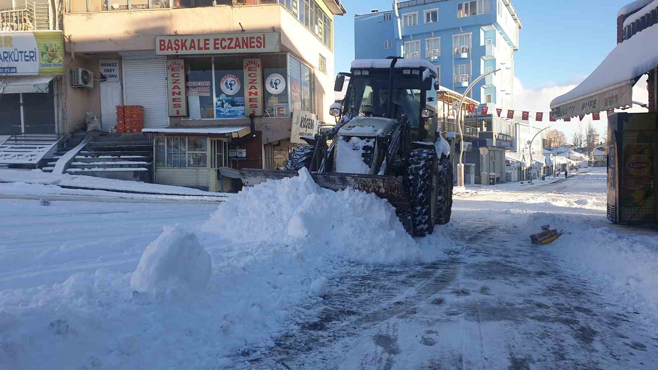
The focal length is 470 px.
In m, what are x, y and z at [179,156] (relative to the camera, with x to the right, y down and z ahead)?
(-6.25, -1.19, 19.62)

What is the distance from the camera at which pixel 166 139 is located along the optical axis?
64.3 feet

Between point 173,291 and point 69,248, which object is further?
point 69,248

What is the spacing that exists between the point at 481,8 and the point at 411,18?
7.21 meters

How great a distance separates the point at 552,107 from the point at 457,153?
31.2 metres

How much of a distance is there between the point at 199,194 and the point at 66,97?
8722mm

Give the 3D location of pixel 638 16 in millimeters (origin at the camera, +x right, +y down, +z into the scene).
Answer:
(7069, -3852, 10742)

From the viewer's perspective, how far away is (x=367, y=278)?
5602 millimetres

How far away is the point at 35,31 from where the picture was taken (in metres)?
20.1

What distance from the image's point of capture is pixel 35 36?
2020cm

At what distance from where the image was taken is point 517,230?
10.4 metres

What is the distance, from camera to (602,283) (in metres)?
5.57

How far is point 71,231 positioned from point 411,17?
47.4 metres

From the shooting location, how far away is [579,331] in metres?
3.92

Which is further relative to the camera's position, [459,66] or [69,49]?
[459,66]

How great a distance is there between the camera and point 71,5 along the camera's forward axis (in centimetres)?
2062

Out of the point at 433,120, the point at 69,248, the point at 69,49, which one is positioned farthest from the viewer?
the point at 69,49

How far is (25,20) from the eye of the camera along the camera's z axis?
20.9 metres

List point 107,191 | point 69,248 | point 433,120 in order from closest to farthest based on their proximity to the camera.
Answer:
point 69,248 → point 433,120 → point 107,191

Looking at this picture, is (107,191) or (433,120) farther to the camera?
(107,191)

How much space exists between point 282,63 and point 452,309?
1829 cm

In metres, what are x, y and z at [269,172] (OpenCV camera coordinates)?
(-0.97, -0.21, 7.75)

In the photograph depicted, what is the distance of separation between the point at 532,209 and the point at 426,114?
8075mm
